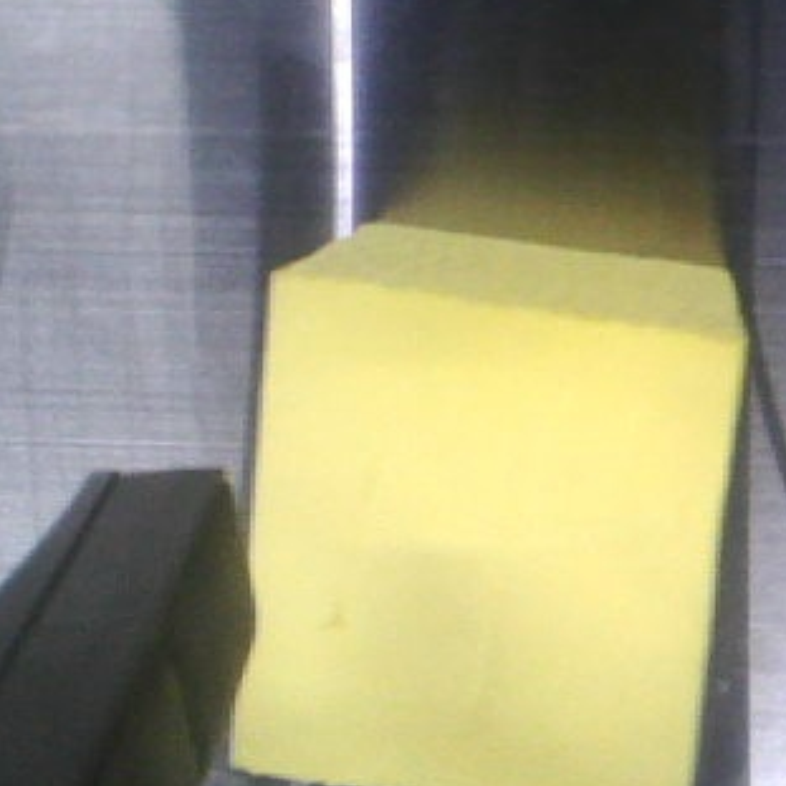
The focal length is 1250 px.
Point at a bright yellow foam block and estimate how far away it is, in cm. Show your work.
Position in the image: (494, 458)
Endpoints: (253, 497), (717, 554)
Apparent size = sqrt((717 - 253)**2 + (554 - 497)**2) = 467 px
True size ~ 5.4 cm
Depth = focal length * true size / apparent size = 1250 * 5.4 / 467 = 14.5 cm
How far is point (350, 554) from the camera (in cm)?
14.8
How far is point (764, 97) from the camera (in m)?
0.194
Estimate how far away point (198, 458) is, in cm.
20.9
